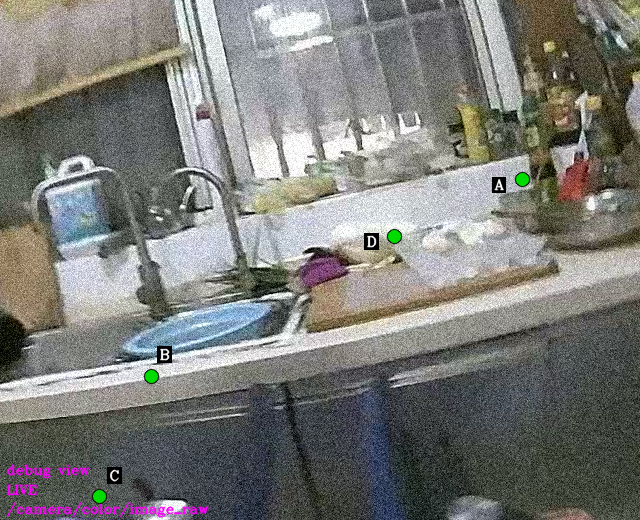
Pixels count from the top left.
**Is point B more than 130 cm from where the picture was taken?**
No

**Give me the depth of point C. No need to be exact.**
87 cm

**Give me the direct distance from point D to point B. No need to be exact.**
57 cm

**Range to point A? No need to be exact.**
124 cm

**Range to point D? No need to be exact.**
119 cm

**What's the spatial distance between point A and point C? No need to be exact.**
103 cm

